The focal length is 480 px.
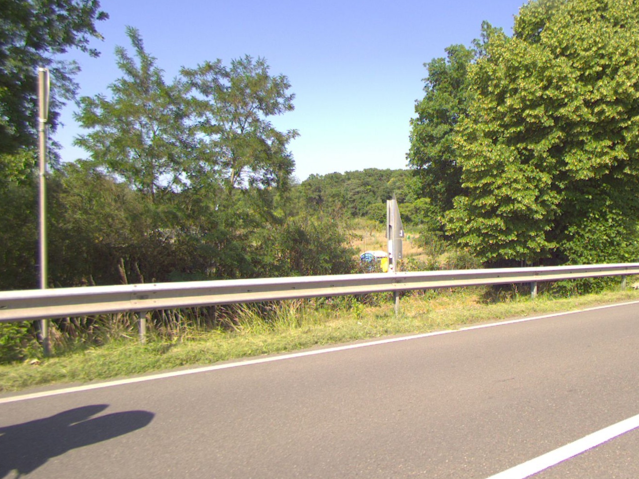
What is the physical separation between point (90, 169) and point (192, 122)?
3.89 m

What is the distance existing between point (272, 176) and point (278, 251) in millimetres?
3661

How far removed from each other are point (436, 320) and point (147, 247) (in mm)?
11476

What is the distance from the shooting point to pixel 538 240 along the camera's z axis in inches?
585

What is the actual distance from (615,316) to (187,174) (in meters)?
13.0

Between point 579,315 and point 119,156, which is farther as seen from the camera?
point 119,156

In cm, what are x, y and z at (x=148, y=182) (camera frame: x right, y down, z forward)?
(-573, -187, 1680)

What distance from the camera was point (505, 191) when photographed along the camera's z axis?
14.0 metres

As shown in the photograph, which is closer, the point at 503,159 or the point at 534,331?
the point at 534,331

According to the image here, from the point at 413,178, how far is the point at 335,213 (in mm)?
5718

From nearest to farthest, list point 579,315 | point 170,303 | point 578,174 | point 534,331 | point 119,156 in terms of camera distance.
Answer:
1. point 170,303
2. point 534,331
3. point 579,315
4. point 578,174
5. point 119,156

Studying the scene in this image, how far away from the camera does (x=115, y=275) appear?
10.1ft

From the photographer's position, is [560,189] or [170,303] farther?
[560,189]

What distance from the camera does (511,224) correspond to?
1511 cm

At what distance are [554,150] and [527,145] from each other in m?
0.98

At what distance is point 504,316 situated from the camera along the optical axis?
836cm

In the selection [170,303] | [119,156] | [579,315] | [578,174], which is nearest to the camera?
[170,303]

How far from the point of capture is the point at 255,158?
14379 mm

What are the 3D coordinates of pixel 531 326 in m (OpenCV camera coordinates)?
(3.44, 1.36, 7.53)

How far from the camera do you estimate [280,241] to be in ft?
56.9

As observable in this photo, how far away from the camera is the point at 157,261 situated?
54.1ft

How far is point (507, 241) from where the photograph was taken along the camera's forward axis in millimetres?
15431

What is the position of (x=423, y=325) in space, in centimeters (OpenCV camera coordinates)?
(165, 131, 751)
